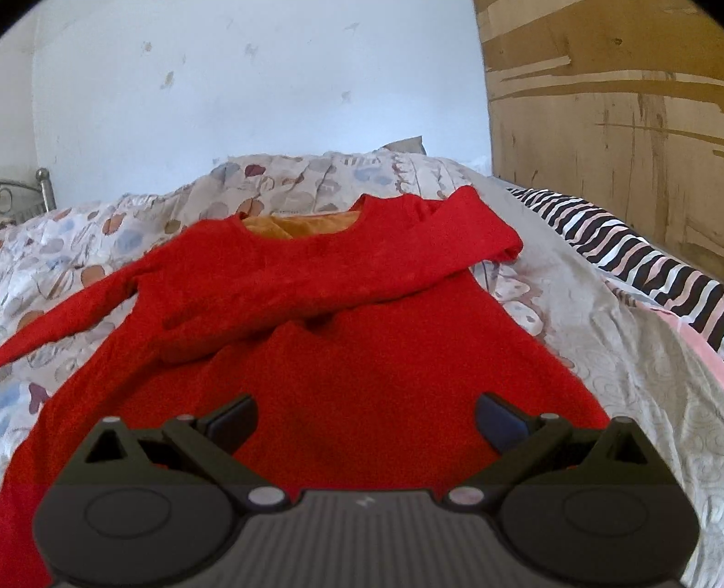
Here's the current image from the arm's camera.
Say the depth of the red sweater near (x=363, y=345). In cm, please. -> approximately 19.7 cm
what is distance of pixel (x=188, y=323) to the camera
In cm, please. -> approximately 24.7 cm
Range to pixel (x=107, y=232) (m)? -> approximately 0.518 m
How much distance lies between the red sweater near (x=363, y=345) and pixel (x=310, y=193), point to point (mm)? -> approximately 425 mm
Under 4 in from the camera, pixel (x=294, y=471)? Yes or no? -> no
